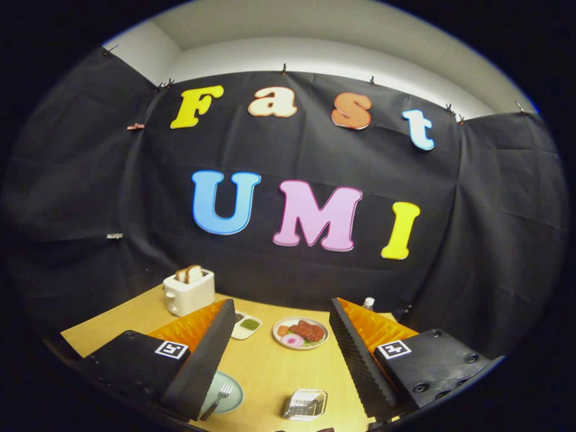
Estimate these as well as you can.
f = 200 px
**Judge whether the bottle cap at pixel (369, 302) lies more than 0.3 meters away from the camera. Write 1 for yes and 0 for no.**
1

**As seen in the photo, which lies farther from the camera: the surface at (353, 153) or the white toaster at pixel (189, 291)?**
the surface at (353, 153)

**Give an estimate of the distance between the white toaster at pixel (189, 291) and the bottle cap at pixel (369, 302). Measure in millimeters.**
595 millimeters

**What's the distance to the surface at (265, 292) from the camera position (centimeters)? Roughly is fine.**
84 centimeters

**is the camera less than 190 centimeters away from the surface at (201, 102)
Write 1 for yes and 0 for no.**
1

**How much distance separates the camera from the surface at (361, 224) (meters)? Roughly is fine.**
0.80 meters

